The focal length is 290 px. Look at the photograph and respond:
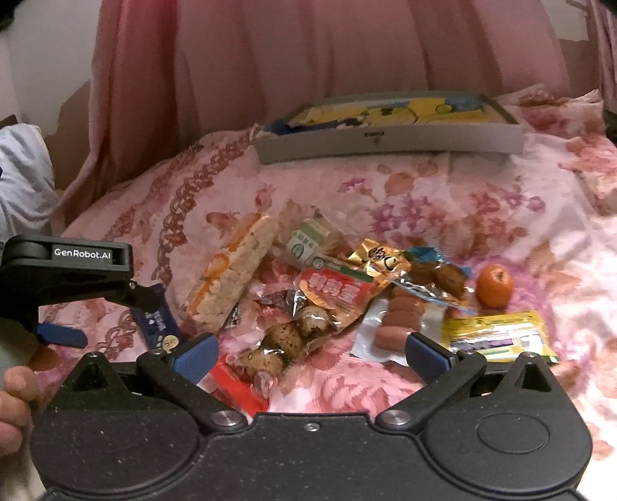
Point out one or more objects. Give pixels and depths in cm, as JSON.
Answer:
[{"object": "flowered bedspread", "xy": [444, 185], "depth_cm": 27.5}, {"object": "pink curtain", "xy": [309, 58], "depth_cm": 52.5}]

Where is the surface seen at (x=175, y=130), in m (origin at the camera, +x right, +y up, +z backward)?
(-0.345, 0.343, -0.614)

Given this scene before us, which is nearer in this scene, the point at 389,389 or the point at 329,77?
the point at 389,389

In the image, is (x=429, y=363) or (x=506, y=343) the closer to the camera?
(x=429, y=363)

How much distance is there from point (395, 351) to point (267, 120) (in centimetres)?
64.2

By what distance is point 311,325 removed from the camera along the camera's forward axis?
21.7 centimetres

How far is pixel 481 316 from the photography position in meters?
0.20

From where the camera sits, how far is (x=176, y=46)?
1.412ft

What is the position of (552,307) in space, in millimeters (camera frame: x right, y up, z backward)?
(215, -37, -188)

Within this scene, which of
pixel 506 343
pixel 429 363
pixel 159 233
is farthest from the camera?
pixel 159 233

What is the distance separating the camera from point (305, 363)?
211 millimetres

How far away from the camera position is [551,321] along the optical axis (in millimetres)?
178

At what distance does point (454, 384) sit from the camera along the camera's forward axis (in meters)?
0.07

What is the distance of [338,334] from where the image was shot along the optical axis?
228 mm

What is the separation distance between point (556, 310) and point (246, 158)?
1.456 ft

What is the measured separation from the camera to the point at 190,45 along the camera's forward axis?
0.43 meters

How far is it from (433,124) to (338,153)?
12.5cm

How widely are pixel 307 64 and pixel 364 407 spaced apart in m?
0.66
